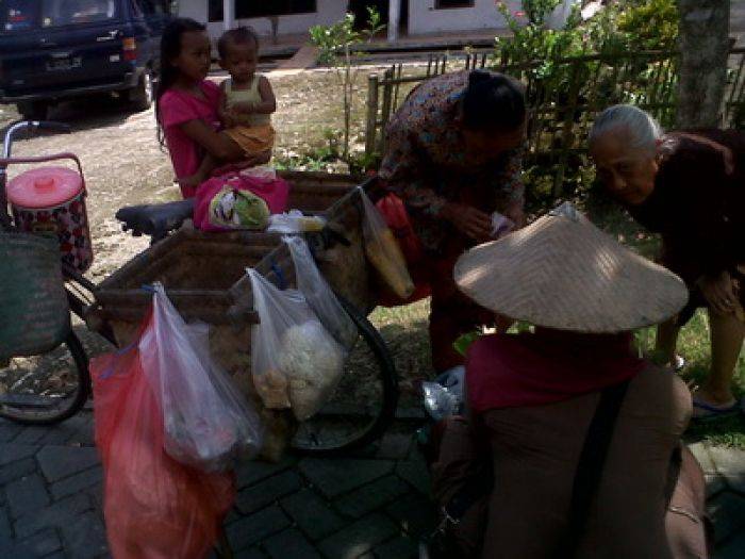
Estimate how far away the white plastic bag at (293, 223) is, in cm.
285.0
